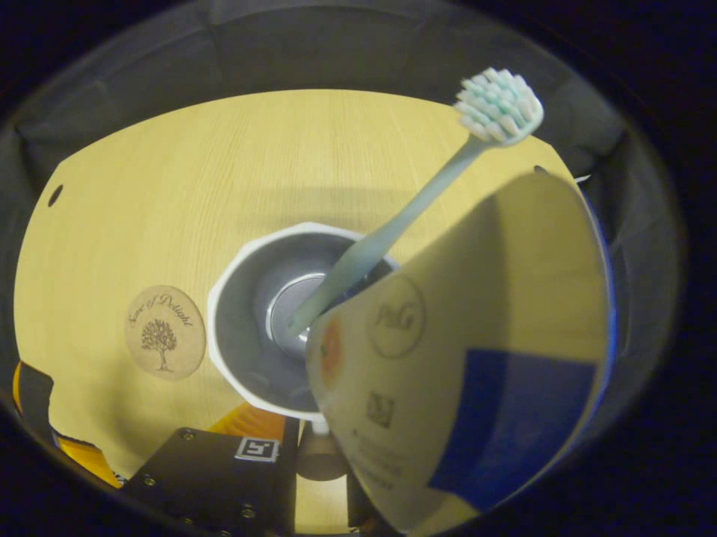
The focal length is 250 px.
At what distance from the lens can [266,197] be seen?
17.7 cm

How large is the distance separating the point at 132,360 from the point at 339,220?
0.765 feet

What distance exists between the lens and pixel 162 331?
134mm

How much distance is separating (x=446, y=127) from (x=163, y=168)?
0.34m

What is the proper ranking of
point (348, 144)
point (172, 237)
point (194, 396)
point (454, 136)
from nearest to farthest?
point (194, 396) → point (172, 237) → point (348, 144) → point (454, 136)

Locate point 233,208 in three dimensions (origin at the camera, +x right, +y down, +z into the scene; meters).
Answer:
(-0.100, -0.057, 0.170)

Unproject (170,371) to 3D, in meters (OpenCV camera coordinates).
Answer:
(-0.145, 0.094, 0.128)

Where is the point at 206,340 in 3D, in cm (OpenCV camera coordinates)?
(-11.2, 6.2, 14.5)

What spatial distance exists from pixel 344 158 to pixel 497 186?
173mm

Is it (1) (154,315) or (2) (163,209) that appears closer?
(1) (154,315)

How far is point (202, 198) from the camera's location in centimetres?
16.7

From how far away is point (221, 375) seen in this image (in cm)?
14.1

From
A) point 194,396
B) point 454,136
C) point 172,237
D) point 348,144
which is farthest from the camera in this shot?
point 454,136

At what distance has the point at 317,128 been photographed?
0.20 metres

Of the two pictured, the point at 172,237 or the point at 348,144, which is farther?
the point at 348,144

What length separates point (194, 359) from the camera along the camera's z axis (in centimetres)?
13.6

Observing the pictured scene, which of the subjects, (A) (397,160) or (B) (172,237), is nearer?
(B) (172,237)

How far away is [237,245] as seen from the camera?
0.539 feet

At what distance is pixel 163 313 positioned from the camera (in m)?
0.14

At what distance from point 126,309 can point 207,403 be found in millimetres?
118

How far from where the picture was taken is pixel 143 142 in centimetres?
17.0

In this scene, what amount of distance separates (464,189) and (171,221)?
0.28 meters

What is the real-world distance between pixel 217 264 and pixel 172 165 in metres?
0.15
